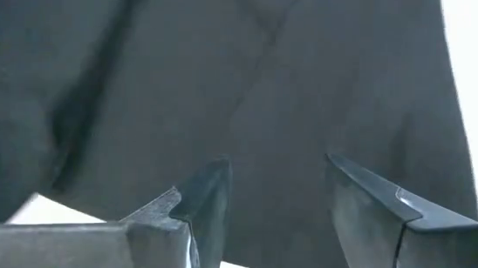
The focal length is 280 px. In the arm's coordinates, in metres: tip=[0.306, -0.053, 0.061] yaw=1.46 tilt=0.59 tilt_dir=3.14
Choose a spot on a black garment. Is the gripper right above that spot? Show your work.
Black garment: pixel (279, 57)
Spot straight below the gripper: (275, 173)
Error right in the image ~ 0.004 m
Error up in the image ~ 0.074 m
Image right, in the arm's axes = (cos(yaw), sin(yaw)) = (cos(1.46), sin(1.46)) = (0.111, 0.994)
Image up, in the arm's axes = (-sin(yaw), cos(yaw)) = (-0.994, 0.111)
Move = error right * image right + error up * image up = 0.004 * (0.111, 0.994) + 0.074 * (-0.994, 0.111) = (-0.073, 0.012) m
New position = tip + move = (0.306, -0.053) + (-0.073, 0.012) = (0.233, -0.041) m
Distance to move = sqrt((-0.073)**2 + 0.012**2) = 0.074 m
Lined up (within 0.02 m)? 0.074 >= 0.02, so no
